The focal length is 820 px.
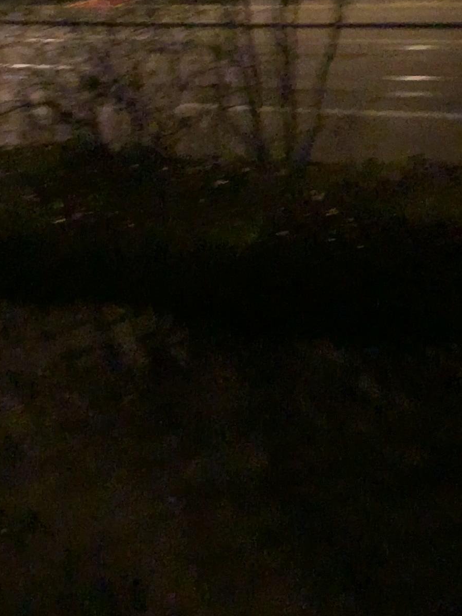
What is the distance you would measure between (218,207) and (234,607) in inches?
95.8

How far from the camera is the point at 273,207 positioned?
414 centimetres

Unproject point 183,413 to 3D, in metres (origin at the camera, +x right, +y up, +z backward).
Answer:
(-0.16, -0.36, -2.86)

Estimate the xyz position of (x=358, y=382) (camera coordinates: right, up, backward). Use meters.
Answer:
(0.46, -0.27, -3.00)

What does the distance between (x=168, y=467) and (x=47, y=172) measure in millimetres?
2467

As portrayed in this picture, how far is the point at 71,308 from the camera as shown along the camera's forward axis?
12.2 feet

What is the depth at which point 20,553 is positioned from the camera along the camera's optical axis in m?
2.23

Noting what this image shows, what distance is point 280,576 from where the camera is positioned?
2118 millimetres

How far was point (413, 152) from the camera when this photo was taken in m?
4.15

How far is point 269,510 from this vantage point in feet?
7.76

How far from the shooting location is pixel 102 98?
4012 mm

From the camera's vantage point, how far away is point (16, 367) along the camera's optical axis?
321 centimetres

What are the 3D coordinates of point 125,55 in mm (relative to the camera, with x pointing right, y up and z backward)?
(-521, 1244, -3998)

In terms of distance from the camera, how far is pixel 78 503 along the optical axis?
95.2 inches
